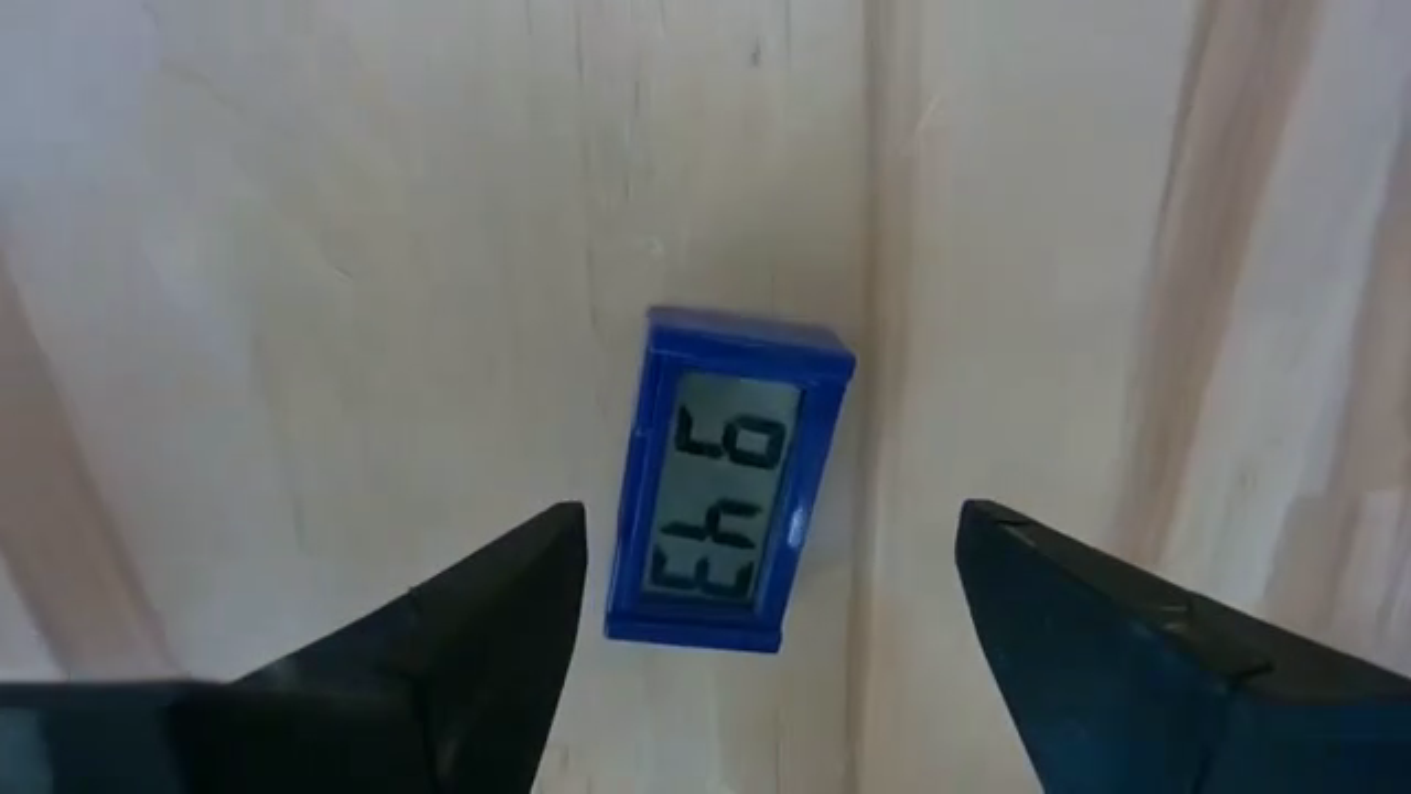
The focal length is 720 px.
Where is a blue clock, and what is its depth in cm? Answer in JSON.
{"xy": [728, 479], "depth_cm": 12.1}
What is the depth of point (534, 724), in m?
0.084
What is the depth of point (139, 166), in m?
0.112
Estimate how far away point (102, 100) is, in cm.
10.8
